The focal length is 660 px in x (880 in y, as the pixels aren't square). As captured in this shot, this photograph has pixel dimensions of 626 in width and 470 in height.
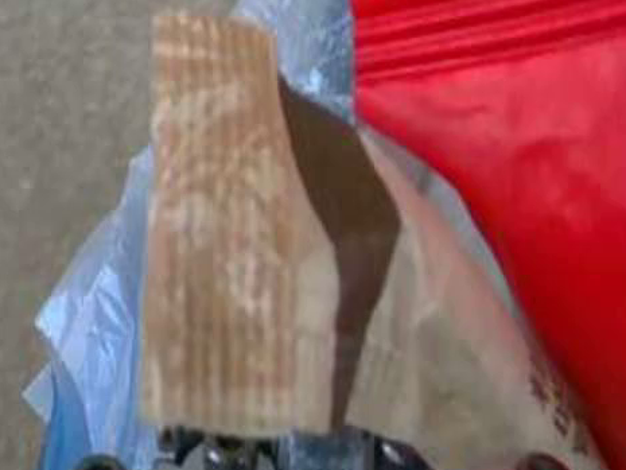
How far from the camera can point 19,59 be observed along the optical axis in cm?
41.2

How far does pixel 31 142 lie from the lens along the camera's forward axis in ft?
1.295

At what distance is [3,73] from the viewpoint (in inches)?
15.96

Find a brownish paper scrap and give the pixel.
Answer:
[253, 245]

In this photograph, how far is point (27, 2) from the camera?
1.405 ft

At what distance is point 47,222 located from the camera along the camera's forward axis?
38.0cm
